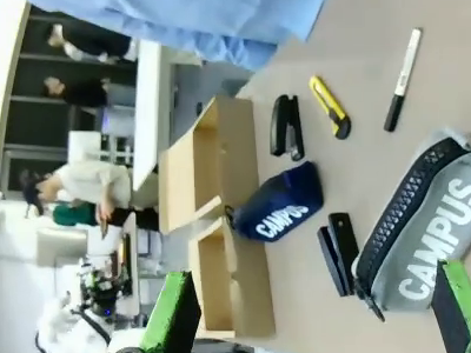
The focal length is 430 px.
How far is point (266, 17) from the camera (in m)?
0.759
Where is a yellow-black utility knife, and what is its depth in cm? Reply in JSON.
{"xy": [342, 122], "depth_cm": 63.4}
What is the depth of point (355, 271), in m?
0.467
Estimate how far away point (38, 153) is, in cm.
608.8
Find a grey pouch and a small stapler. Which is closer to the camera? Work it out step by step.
Grey pouch: pixel (446, 197), depth ~ 40.6 cm
Small stapler: pixel (286, 140), depth ~ 76.8 cm
Comparison: 40.6 < 76.8
Answer: grey pouch
